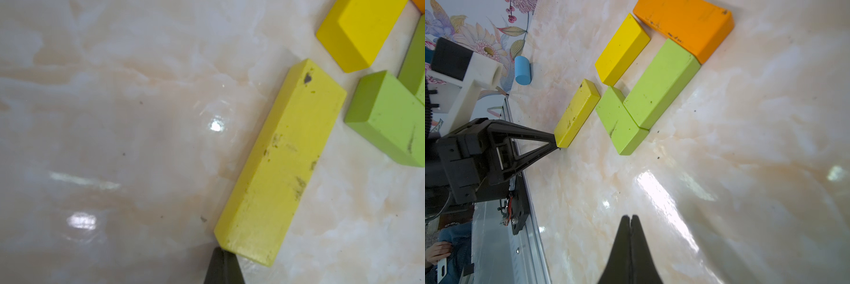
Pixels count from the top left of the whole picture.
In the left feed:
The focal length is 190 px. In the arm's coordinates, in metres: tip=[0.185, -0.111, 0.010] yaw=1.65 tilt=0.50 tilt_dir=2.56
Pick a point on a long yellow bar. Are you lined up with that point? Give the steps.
Long yellow bar: pixel (280, 166)
Where the gripper would land: (223, 255)
Offset right in the image ≈ 0.022 m
Offset up in the image ≈ 0.043 m
Image right, in the arm's axes = (cos(yaw), sin(yaw)) = (cos(1.65), sin(1.65)) = (-0.079, 0.997)
Image up, in the arm's axes = (-sin(yaw), cos(yaw)) = (-0.997, -0.079)
Move = offset right · image right + offset up · image up = 0.022 · (-0.079, 0.997) + 0.043 · (-0.997, -0.079) = (-0.045, 0.019) m
Goal = tip + move = (0.185, -0.111) + (-0.045, 0.019) = (0.140, -0.092) m
Length of the move = √((-0.045)² + 0.019²) = 0.049 m
Lined up (within 0.02 m)? 0.049 ≥ 0.02, so no
